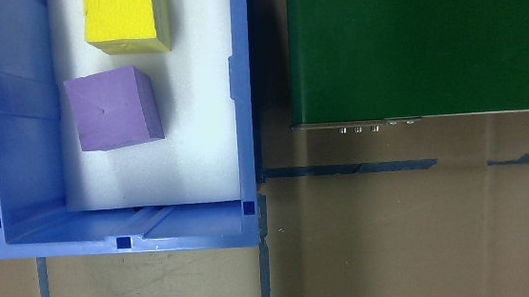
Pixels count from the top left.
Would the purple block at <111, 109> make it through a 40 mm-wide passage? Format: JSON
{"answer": false}
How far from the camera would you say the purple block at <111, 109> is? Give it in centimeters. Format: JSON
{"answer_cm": 36.9}
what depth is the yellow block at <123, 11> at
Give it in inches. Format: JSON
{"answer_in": 13.9}
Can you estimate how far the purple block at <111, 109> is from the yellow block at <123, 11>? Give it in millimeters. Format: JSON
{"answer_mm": 78}
